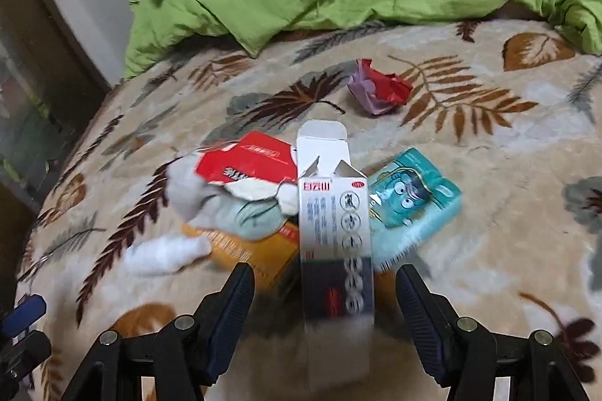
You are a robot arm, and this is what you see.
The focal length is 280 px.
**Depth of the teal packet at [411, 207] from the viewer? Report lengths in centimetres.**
around 16.7 cm

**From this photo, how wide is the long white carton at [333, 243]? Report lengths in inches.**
around 1.2 in

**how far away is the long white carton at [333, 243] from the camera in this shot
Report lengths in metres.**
around 0.119 m

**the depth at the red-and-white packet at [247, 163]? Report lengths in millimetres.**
around 166 mm

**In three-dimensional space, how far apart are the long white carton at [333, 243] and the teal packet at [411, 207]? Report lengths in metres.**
around 0.070 m

